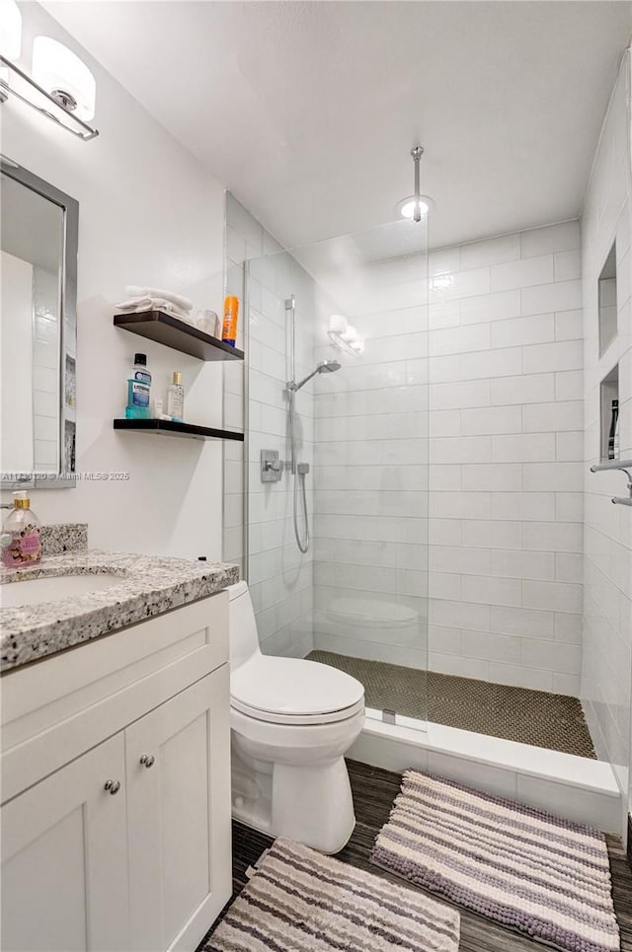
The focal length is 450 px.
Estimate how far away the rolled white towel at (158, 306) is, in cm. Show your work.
Edges: (115, 306), (190, 315)
Physical size ≈ 24.1 cm
Apparent size = √((190 − 115)² + (315 − 306)²) = 76 px
Distance = focal length × physical size ÷ apparent size = 450 × 24.1 ÷ 76 = 142.7 cm
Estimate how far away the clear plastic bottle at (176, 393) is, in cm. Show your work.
Edges: (176, 371), (174, 421)
Physical size ≈ 18.1 cm
Apparent size = √((176 − 174)² + (421 − 371)²) = 50 px
Distance = focal length × physical size ÷ apparent size = 450 × 18.1 ÷ 50 = 162.9 cm
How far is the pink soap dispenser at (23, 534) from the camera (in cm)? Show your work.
Edges: (21, 492), (20, 567)
Physical size ≈ 18.3 cm
Apparent size = √((21 − 20)² + (567 − 492)²) = 75 px
Distance = focal length × physical size ÷ apparent size = 450 × 18.3 ÷ 75 = 109.8 cm
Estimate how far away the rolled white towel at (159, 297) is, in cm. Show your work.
Edges: (126, 293), (192, 303)
Physical size ≈ 21.3 cm
Apparent size = √((192 − 126)² + (303 − 293)²) = 67 px
Distance = focal length × physical size ÷ apparent size = 450 × 21.3 ÷ 67 = 143.1 cm
